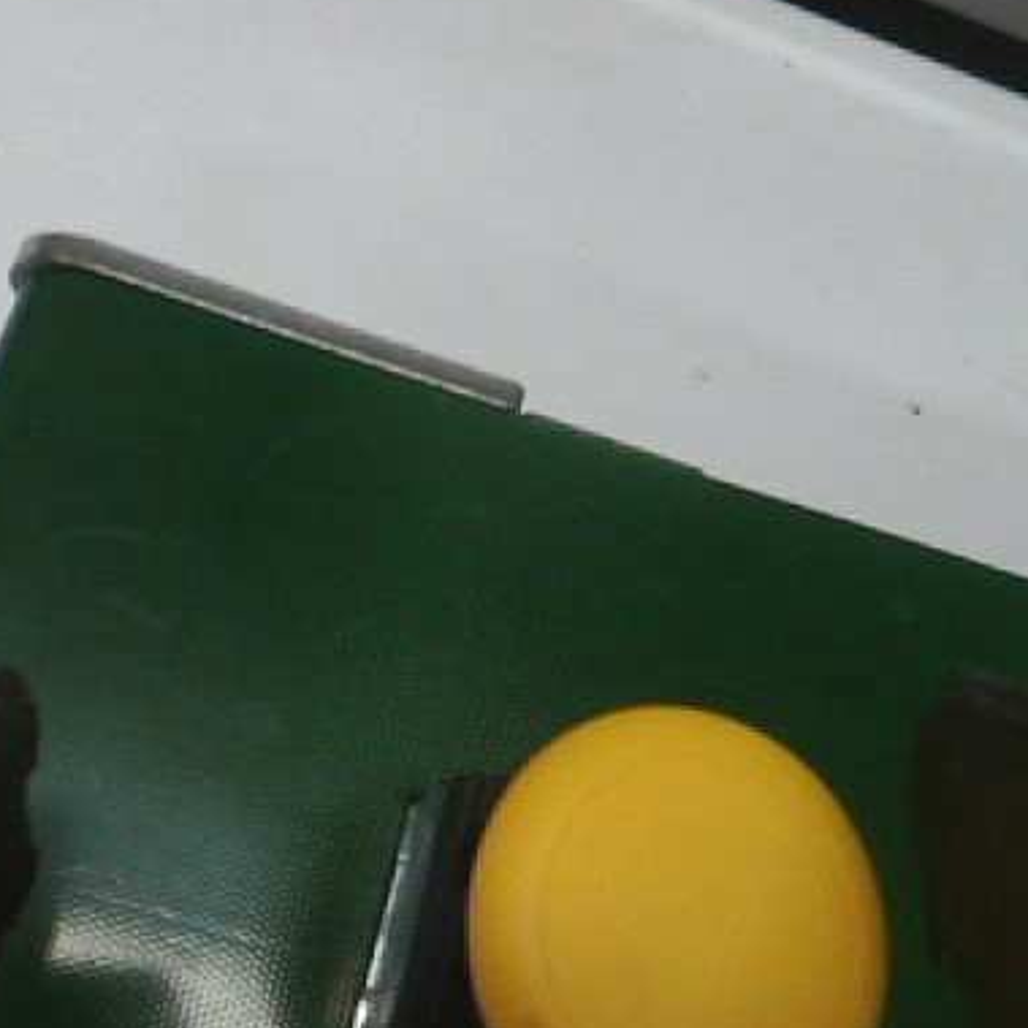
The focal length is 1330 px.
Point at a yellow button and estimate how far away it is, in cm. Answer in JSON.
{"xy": [676, 915], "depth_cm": 11.8}
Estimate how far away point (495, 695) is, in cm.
19.5
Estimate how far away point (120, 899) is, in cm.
17.3
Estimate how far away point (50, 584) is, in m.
0.184
